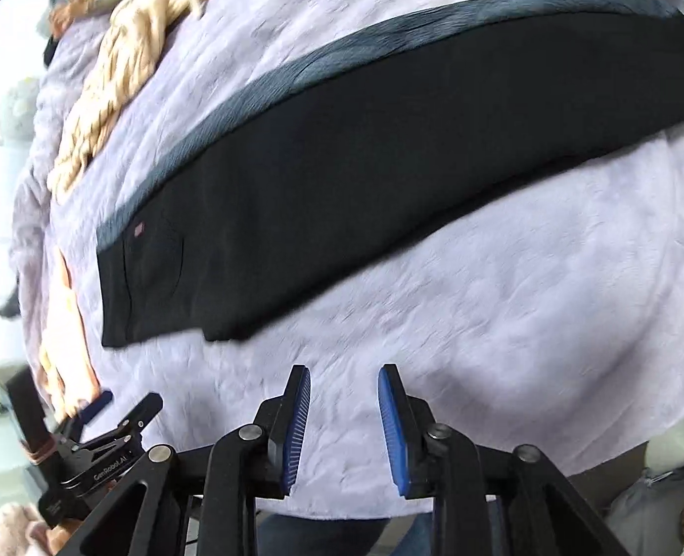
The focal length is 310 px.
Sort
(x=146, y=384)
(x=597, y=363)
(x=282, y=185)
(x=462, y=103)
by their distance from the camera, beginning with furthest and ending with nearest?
(x=146, y=384), (x=282, y=185), (x=462, y=103), (x=597, y=363)

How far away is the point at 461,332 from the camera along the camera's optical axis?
13.8 centimetres

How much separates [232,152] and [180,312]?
0.137 metres

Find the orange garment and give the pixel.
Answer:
[68,337]

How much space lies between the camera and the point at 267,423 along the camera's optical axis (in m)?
0.081

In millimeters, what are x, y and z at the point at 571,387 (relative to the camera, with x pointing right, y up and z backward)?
(113, -51, -111)

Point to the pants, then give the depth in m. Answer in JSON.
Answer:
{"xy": [375, 168], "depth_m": 0.154}

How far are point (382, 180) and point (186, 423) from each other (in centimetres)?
26.1

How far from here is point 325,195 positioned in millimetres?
169

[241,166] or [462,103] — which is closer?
[462,103]

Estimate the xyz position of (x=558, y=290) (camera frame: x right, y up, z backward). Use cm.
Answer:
(10.4, -0.4, -12.0)

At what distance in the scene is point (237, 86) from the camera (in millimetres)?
240

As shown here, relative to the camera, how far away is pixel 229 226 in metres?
0.202

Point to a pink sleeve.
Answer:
[9, 544]

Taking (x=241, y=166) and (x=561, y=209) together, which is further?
(x=241, y=166)

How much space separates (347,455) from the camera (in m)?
0.158

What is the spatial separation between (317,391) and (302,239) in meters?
0.087

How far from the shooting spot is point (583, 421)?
10.5 centimetres

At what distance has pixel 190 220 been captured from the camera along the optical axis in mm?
232

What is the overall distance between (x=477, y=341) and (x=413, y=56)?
173mm
